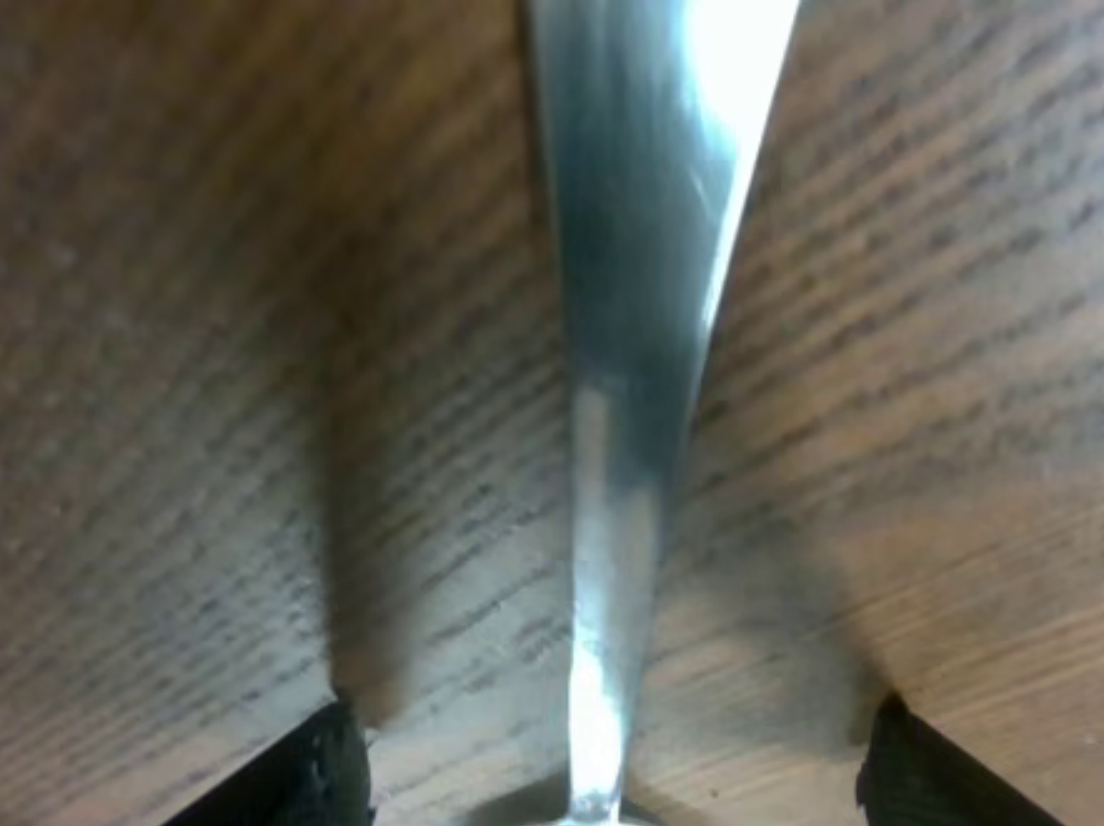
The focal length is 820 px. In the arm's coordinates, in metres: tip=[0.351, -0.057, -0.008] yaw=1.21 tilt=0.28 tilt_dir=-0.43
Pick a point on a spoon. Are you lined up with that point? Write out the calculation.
Spoon: pixel (657, 66)
Spot straight below the gripper: (612, 741)
Offset right in the picture ≈ 0.003 m
Offset up in the picture ≈ 0.075 m
Picture right, in the arm's axes = (cos(yaw), sin(yaw)) = (cos(1.21), sin(1.21)) = (0.353, 0.936)
Picture up, in the arm's axes = (-sin(yaw), cos(yaw)) = (-0.936, 0.353)
Move = offset right × picture right + offset up × picture up = 0.003 × (0.353, 0.936) + 0.075 × (-0.936, 0.353) = (-0.069, 0.029) m
Goal = tip + move = (0.351, -0.057) + (-0.069, 0.029) = (0.282, -0.028) m
Length of the move = √((-0.069)² + 0.029²) = 0.075 m
Lined up (within 0.02 m)? 0.075 ≥ 0.02, so no
